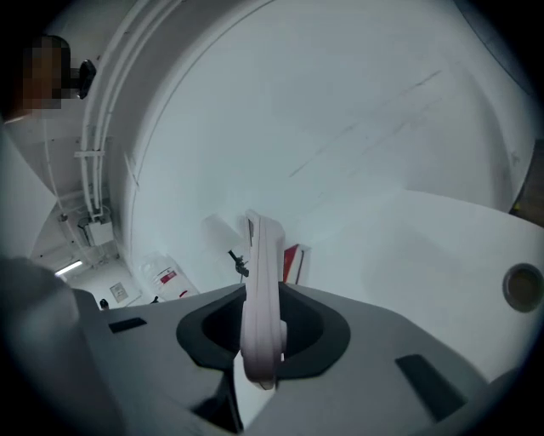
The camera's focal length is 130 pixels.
The scene depth at the point at 294,154 is 0.47 meters.
Of the point at 259,153 and the point at 218,195, nearest the camera position is the point at 259,153.
Measured from the camera, the point at 280,165 is 0.50 meters away.
Of the point at 184,246 and the point at 388,223, the more remote from the camera is the point at 184,246.
The point at 274,152 has a depth from the camera of 0.50 meters.
The actual distance between the point at 184,246 and the point at 388,223 is close to 1.21 meters.
